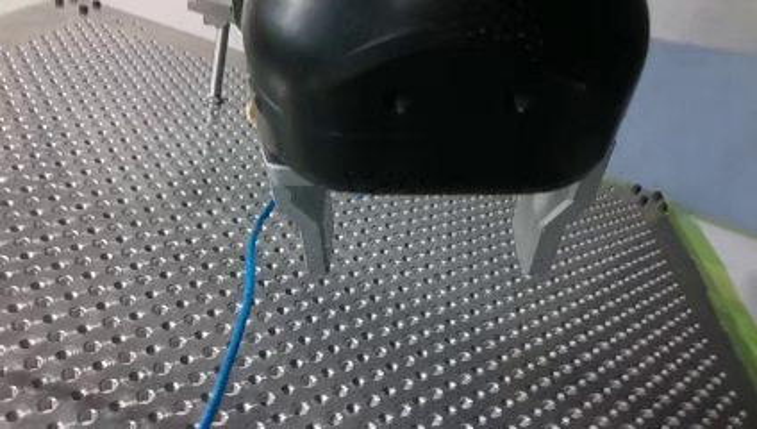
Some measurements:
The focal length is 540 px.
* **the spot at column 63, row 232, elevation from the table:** 0 mm
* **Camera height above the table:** 268 mm
